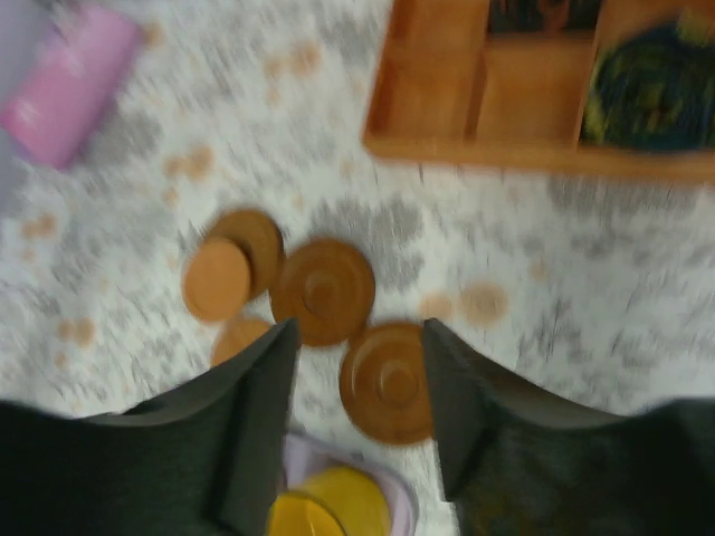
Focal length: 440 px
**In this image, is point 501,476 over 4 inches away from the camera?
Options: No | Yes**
No

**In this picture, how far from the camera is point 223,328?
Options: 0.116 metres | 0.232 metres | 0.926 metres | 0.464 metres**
0.464 metres

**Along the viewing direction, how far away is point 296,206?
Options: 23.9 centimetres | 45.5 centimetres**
45.5 centimetres

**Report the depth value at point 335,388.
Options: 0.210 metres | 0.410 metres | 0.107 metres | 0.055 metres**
0.410 metres

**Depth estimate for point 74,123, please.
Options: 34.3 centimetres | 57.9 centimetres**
57.9 centimetres

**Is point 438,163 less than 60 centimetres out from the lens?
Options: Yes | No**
Yes

